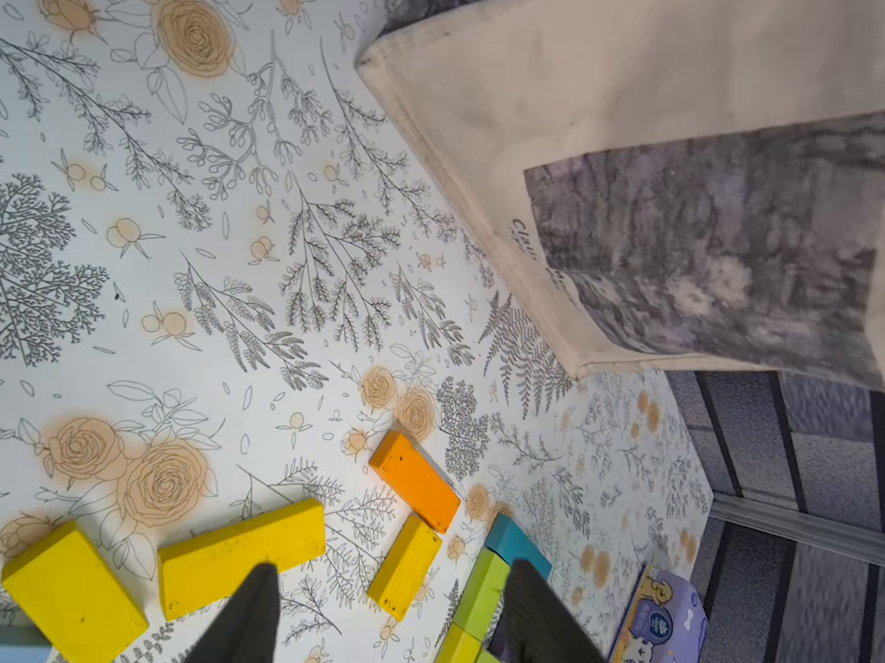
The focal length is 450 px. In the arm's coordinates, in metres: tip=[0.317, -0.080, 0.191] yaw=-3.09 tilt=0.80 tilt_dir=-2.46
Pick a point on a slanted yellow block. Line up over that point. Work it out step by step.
Slanted yellow block: at (62, 584)
Going straight down, the gripper lands at: (164, 425)
Gap right in the picture: about -0.045 m
Gap up in the picture: about -0.056 m
Picture right, in the arm's axes = (cos(yaw), sin(yaw)) = (cos(-3.09), sin(-3.09)) = (-0.999, -0.052)
Picture up, in the arm's axes = (-sin(yaw), cos(yaw)) = (0.052, -0.999)
Move = gap right * picture right + gap up * picture up = -0.045 * (-0.999, -0.052) + (-0.056) * (0.052, -0.999) = (0.042, 0.058) m
Goal = tip + move = (0.317, -0.080) + (0.042, 0.058) = (0.359, -0.022) m
Distance to move = sqrt(0.042^2 + 0.058^2) = 0.072 m
Lined up before moving (within 0.02 m)? 0.072 >= 0.02, so no
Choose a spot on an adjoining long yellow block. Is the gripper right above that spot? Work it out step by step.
Adjoining long yellow block: at (204, 565)
Going straight down, the gripper lands at: (164, 425)
Gap right in the picture: about 0.014 m
Gap up in the picture: about -0.067 m
Picture right, in the arm's axes = (cos(yaw), sin(yaw)) = (cos(-3.09), sin(-3.09)) = (-0.999, -0.052)
Picture up, in the arm's axes = (-sin(yaw), cos(yaw)) = (0.052, -0.999)
Move = gap right * picture right + gap up * picture up = 0.014 * (-0.999, -0.052) + (-0.067) * (0.052, -0.999) = (-0.017, 0.066) m
Goal = tip + move = (0.317, -0.080) + (-0.017, 0.066) = (0.300, -0.014) m
Distance to move = sqrt((-0.017)^2 + 0.066^2) = 0.068 m
Lined up (within 0.02 m)? 0.068 >= 0.02, so no
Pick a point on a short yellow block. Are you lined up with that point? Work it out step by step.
Short yellow block: at (456, 658)
Going straight down, the gripper lands at: (164, 425)
Gap right in the picture: about 0.203 m
Gap up in the picture: about -0.200 m
Picture right, in the arm's axes = (cos(yaw), sin(yaw)) = (cos(-3.09), sin(-3.09)) = (-0.999, -0.052)
Picture up, in the arm's axes = (-sin(yaw), cos(yaw)) = (0.052, -0.999)
Move = gap right * picture right + gap up * picture up = 0.203 * (-0.999, -0.052) + (-0.200) * (0.052, -0.999) = (-0.213, 0.189) m
Goal = tip + move = (0.317, -0.080) + (-0.213, 0.189) = (0.104, 0.109) m
Distance to move = sqrt((-0.213)^2 + 0.189^2) = 0.285 m
Lined up (within 0.02 m)? 0.285 >= 0.02, so no
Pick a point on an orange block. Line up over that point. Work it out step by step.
Orange block: at (399, 462)
Going straight down, the gripper lands at: (164, 425)
Gap right in the picture: about 0.146 m
Gap up in the picture: about -0.043 m
Picture right, in the arm's axes = (cos(yaw), sin(yaw)) = (cos(-3.09), sin(-3.09)) = (-0.999, -0.052)
Picture up, in the arm's axes = (-sin(yaw), cos(yaw)) = (0.052, -0.999)
Move = gap right * picture right + gap up * picture up = 0.146 * (-0.999, -0.052) + (-0.043) * (0.052, -0.999) = (-0.148, 0.035) m
Goal = tip + move = (0.317, -0.080) + (-0.148, 0.035) = (0.169, -0.045) m
Distance to move = sqrt((-0.148)^2 + 0.035^2) = 0.152 m
Lined up before moving (within 0.02 m)? 0.152 >= 0.02, so no
